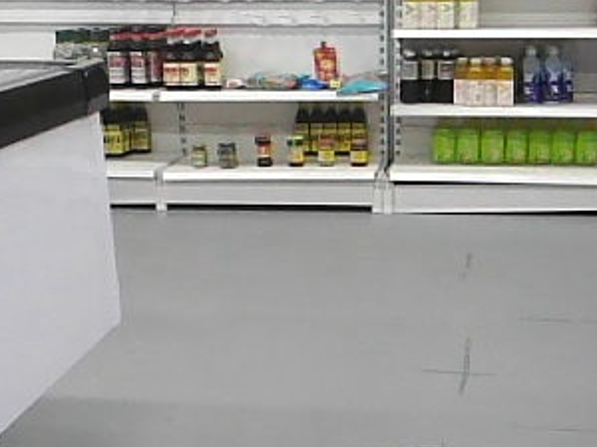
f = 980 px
Query: Depth of the point at x=36, y=344 from the viewer?
a. 3.52 m b. 1.66 m
Result: b
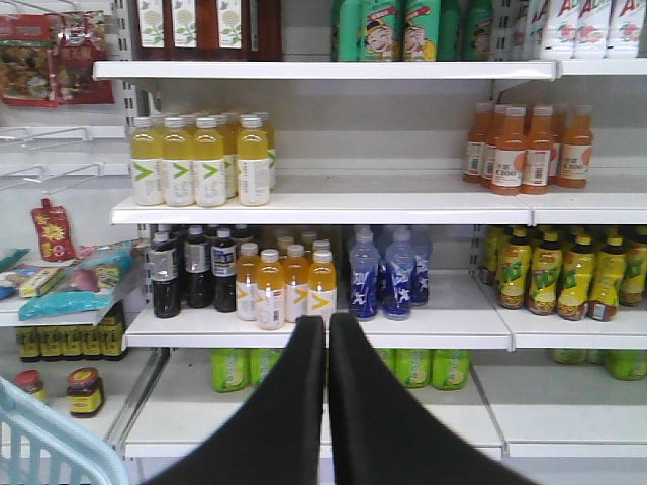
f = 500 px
Query: Depth of the point at x=322, y=364 from the viewer?
a. 0.04 m b. 0.06 m c. 0.10 m d. 0.03 m
Result: c
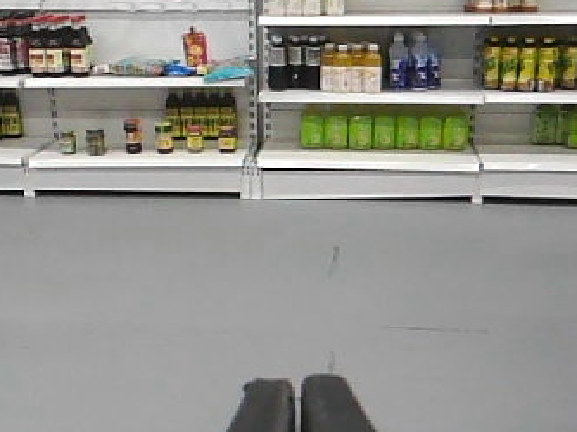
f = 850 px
Query: Depth of the point at x=159, y=389 from the viewer?
a. 0.95 m b. 0.45 m c. 2.02 m
Result: c
